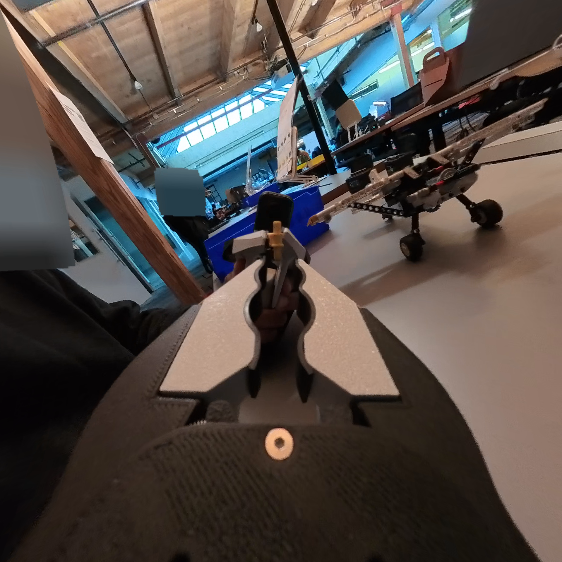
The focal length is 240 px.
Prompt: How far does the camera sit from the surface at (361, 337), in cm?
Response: 8.0

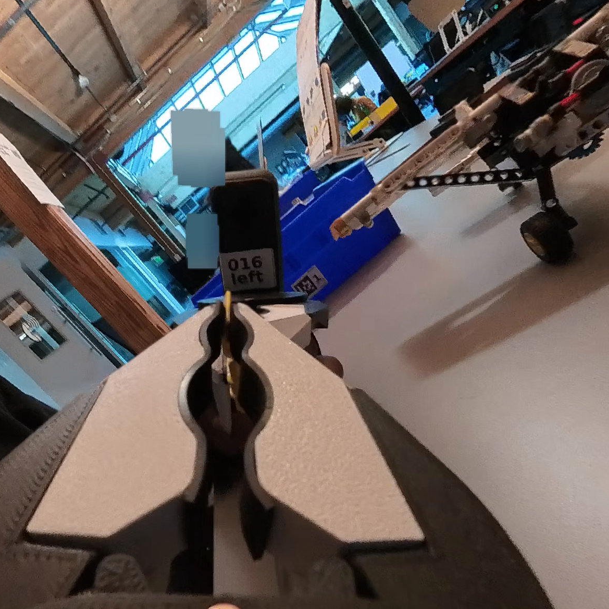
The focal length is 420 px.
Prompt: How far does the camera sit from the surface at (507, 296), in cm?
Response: 29.5

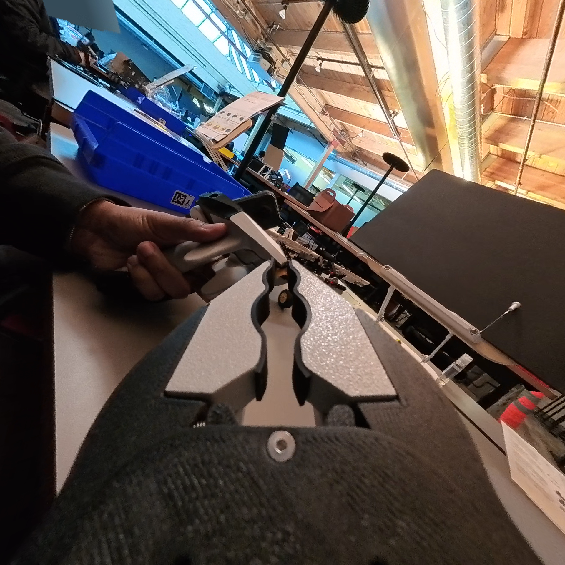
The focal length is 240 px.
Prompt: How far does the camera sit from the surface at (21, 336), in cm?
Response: 19.2

